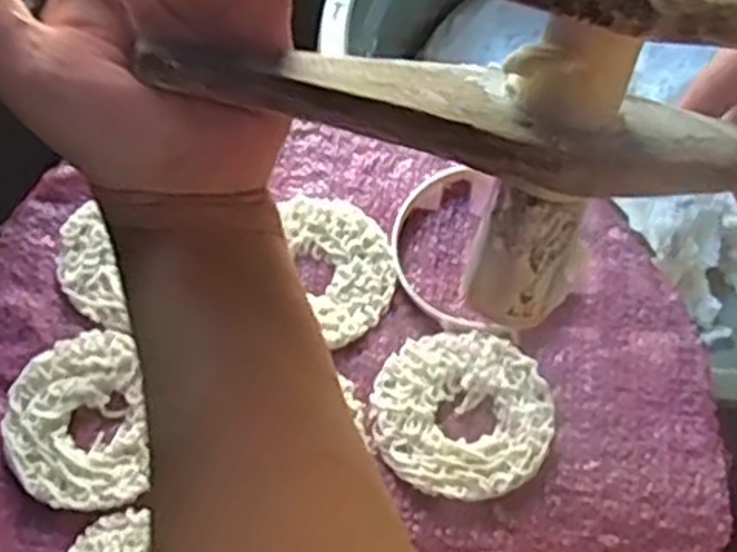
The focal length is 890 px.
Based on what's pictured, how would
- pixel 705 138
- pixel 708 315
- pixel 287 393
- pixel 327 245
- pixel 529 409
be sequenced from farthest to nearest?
pixel 708 315, pixel 327 245, pixel 529 409, pixel 705 138, pixel 287 393

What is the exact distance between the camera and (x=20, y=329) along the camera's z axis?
42.4 cm

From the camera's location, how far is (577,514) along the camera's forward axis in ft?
1.254

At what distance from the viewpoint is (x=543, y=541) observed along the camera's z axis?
379mm

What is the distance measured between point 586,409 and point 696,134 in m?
0.149

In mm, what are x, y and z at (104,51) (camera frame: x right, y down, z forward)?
(-80, -68, 271)

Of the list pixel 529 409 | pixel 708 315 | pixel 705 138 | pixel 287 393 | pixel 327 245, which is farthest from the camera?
pixel 708 315

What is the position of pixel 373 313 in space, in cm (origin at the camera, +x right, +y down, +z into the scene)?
(0.3, 1.8, 42.6)

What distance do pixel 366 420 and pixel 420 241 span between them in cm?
9.7

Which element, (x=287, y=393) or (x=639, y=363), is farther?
(x=639, y=363)

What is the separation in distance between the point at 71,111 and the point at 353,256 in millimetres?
193

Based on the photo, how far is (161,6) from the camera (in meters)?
0.281

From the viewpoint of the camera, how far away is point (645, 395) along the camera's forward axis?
40.2 centimetres

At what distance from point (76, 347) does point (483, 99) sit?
23.0 cm

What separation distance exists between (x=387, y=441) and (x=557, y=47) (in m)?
0.195

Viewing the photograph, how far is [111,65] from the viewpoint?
0.269 metres

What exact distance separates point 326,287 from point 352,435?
161 mm

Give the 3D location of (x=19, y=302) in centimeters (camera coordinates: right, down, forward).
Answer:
(-16.7, 1.3, 42.8)

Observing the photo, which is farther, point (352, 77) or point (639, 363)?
point (639, 363)

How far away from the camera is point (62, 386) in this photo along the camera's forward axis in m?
0.404

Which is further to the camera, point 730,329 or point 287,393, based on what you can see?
point 730,329

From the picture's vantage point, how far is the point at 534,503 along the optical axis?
387 millimetres

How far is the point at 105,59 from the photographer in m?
0.269
